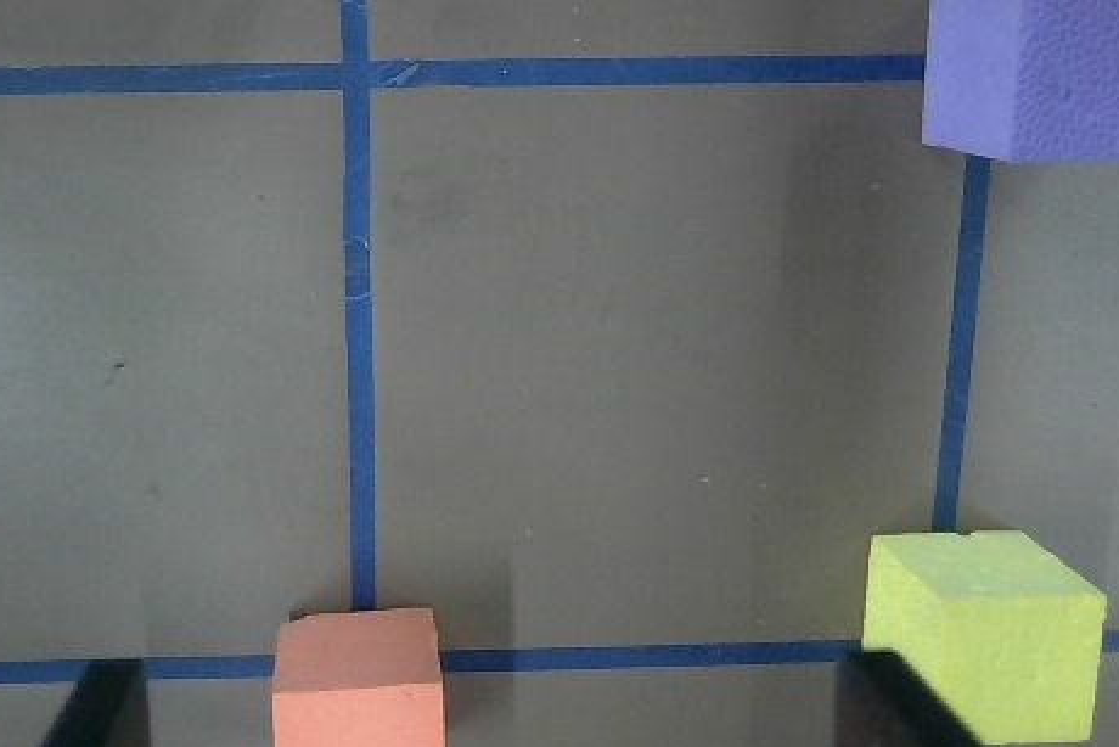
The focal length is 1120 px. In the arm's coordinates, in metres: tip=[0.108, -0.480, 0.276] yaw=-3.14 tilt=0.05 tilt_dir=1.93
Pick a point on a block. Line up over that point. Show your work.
Block: at (356, 680)
Going straight down, the gripper lands at: (423, 323)
Gap right in the image ~ -0.026 m
Gap up in the image ~ -0.121 m
Image right, in the arm's axes = (cos(yaw), sin(yaw)) = (cos(-3.14), sin(-3.14)) = (-1.000, -0.002)
Image up, in the arm's axes = (-sin(yaw), cos(yaw)) = (0.002, -1.000)
Move = gap right * image right + gap up * image up = -0.026 * (-1.000, -0.002) + (-0.121) * (0.002, -1.000) = (0.026, 0.121) m
New position = tip + move = (0.108, -0.480) + (0.026, 0.121) = (0.134, -0.359) m
Distance to move = sqrt(0.026**2 + 0.121**2) = 0.124 m
Lined up before moving (within 0.02 m)? 0.124 >= 0.02, so no
